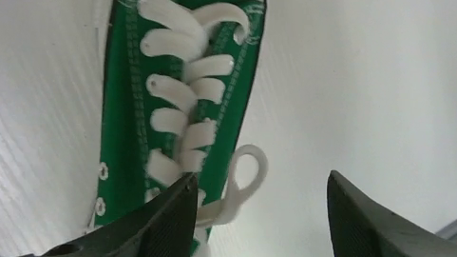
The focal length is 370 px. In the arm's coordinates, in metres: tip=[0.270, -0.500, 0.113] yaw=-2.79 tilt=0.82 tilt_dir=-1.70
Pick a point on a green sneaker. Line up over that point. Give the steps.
Green sneaker: at (180, 21)
Spot straight below the gripper: (223, 157)
Offset right in the image ≈ -0.019 m
Offset up in the image ≈ 0.064 m
Image right, in the arm's axes = (cos(yaw), sin(yaw)) = (cos(-2.79), sin(-2.79)) = (-0.939, -0.344)
Image up, in the arm's axes = (-sin(yaw), cos(yaw)) = (0.344, -0.939)
Move = offset right · image right + offset up · image up = -0.019 · (-0.939, -0.344) + 0.064 · (0.344, -0.939) = (0.040, -0.054) m
Target = tip + move = (0.270, -0.500) + (0.040, -0.054) = (0.310, -0.554) m
Length of the move = √(0.040² + (-0.054)²) = 0.067 m
Lined up before the move (within 0.02 m)? 0.067 ≥ 0.02, so no
